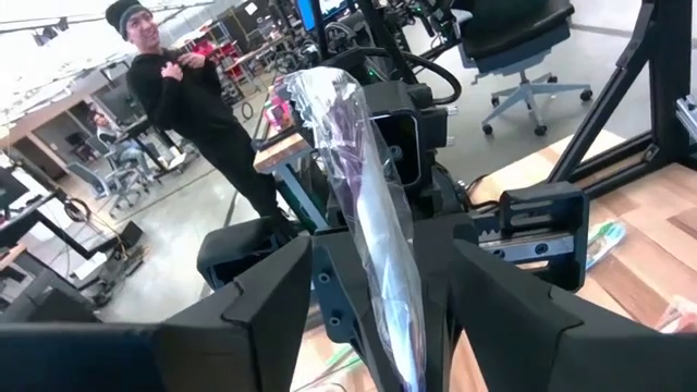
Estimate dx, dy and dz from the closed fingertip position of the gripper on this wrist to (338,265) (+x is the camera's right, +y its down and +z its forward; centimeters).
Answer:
(-1.6, 1.0, 4.7)

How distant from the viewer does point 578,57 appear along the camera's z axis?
2.781 metres

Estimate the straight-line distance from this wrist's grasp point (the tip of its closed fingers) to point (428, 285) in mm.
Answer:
39

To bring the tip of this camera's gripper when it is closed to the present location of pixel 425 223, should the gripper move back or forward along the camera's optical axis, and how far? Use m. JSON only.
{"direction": "forward", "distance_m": 0.052}

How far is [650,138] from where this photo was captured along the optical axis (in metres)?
0.587

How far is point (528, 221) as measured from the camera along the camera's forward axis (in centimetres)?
17.6

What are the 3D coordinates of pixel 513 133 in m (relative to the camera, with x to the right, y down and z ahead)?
(1.113, -0.447, 2.396)

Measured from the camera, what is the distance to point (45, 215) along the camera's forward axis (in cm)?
347.9

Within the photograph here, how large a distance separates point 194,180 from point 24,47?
236.3 centimetres

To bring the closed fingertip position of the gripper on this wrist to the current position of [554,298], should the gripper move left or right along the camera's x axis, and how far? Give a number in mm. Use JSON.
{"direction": "right", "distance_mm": 30}

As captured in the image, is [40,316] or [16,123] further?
[16,123]

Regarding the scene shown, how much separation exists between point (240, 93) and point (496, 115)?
4345 millimetres

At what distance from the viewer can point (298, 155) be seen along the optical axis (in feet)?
5.251

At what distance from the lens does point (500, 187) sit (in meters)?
0.701

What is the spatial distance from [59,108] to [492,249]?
611.7 cm

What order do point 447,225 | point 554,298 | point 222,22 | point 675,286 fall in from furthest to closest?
point 222,22 → point 675,286 → point 447,225 → point 554,298

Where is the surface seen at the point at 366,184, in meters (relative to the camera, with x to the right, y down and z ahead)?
(0.004, -0.004, 0.088)

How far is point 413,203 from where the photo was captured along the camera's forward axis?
0.611 feet

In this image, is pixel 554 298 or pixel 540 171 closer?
pixel 554 298

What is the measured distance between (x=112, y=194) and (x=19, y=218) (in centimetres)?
211.0

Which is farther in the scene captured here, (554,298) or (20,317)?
(20,317)

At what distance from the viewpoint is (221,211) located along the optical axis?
3.737 m

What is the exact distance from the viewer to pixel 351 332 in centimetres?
17.5

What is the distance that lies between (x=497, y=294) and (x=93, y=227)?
16.619ft

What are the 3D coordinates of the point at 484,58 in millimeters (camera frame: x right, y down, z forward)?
(802, -845, 2104)

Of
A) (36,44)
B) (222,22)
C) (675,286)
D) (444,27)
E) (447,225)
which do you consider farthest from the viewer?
(222,22)

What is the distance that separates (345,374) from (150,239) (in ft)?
14.006
